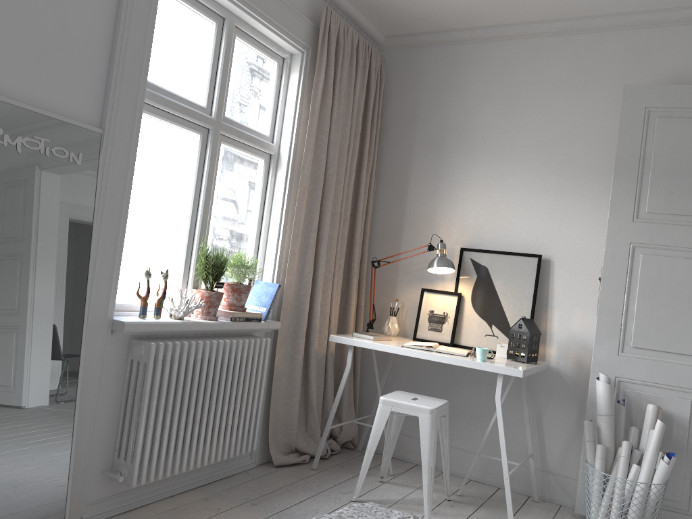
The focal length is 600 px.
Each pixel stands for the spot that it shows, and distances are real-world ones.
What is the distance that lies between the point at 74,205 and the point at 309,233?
58.1 inches

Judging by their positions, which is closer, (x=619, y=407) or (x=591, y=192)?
(x=619, y=407)

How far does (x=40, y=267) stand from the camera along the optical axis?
209 cm

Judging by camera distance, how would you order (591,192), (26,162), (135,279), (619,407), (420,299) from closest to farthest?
(26,162) → (135,279) → (619,407) → (591,192) → (420,299)

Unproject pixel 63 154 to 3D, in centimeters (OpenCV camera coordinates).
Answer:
(-102, -37, 215)

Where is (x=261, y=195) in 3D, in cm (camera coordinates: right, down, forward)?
(-48, -35, 337)

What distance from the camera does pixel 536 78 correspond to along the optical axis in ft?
12.0

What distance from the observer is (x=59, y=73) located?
2145 mm

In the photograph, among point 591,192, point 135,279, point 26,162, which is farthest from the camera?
point 591,192

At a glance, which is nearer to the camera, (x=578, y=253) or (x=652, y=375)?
(x=652, y=375)

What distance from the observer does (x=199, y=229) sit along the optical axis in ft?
9.62

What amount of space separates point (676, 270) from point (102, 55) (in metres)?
2.90

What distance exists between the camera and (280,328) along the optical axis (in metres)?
3.32

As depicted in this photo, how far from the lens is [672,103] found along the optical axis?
3.18 meters

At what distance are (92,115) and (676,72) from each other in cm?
300

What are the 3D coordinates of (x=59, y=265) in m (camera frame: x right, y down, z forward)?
(-1.03, 0.03, 2.15)

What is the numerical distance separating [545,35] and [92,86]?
2678 mm

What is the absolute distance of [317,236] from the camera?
139 inches

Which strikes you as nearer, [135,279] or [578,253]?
[135,279]

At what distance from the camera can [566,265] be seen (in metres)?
3.48

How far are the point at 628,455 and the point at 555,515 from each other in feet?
1.79

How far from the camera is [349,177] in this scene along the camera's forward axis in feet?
12.5

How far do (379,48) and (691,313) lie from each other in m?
2.59
